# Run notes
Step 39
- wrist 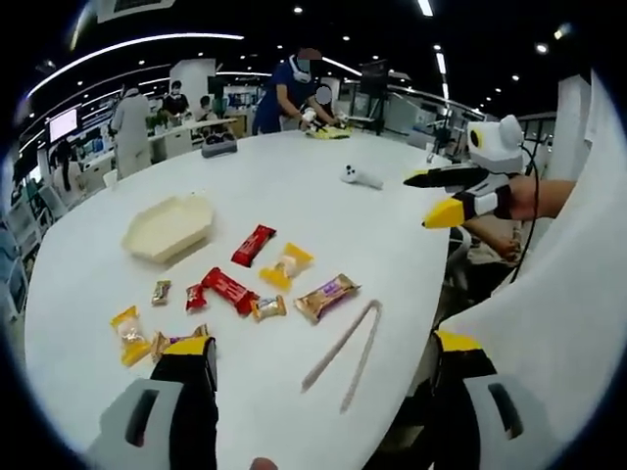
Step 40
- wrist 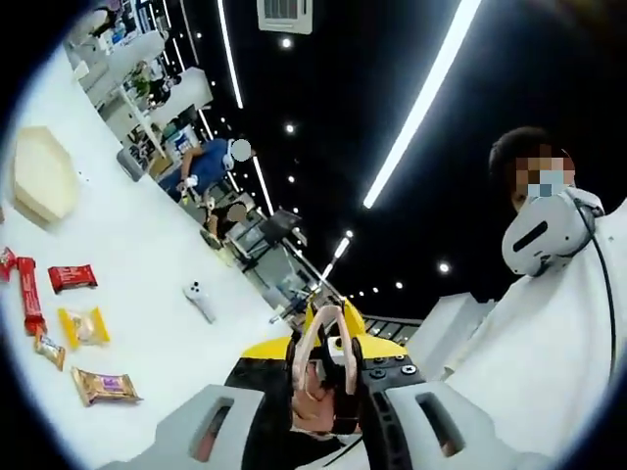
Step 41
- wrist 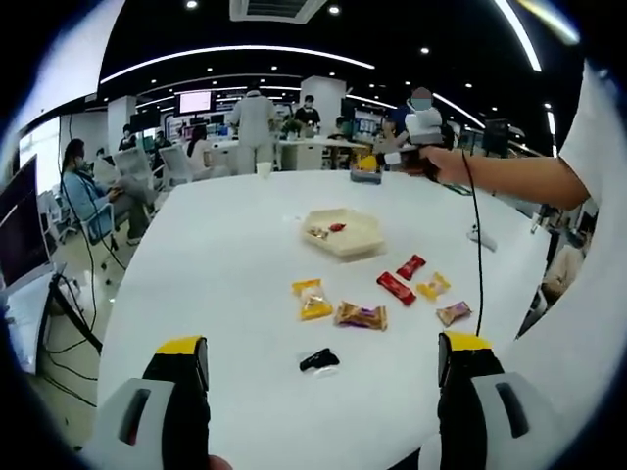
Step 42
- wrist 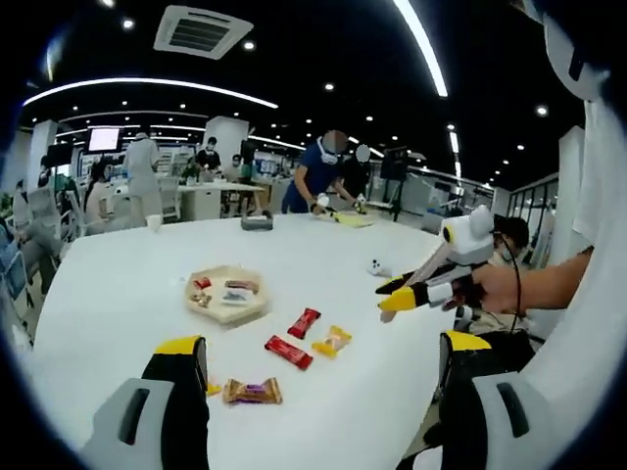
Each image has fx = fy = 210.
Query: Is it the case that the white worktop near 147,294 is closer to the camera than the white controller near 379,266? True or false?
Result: True
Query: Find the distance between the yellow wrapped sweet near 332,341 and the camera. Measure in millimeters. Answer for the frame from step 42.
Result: It's 350mm away.
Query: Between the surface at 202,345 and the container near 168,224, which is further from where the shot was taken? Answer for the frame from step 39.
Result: The container near 168,224 is deeper.
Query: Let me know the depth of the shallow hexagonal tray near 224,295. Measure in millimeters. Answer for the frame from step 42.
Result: The camera is 426mm from the shallow hexagonal tray near 224,295.
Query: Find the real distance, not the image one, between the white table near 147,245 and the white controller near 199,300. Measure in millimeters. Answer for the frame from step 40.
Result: Close to 220mm.
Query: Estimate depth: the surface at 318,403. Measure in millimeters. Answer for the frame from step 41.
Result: Looks like 194mm.
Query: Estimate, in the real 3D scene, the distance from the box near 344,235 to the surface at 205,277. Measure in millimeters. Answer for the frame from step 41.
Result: Approximately 346mm.
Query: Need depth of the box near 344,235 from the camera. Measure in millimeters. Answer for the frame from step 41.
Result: That's 531mm.
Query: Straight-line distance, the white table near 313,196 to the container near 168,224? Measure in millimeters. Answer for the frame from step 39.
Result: I get 351mm.
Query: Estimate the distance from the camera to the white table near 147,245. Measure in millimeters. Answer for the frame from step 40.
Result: 433mm.
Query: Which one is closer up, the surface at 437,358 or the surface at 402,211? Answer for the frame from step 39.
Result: Should be the surface at 437,358.
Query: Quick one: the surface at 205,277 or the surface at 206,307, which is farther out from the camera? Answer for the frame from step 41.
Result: Probably the surface at 205,277.
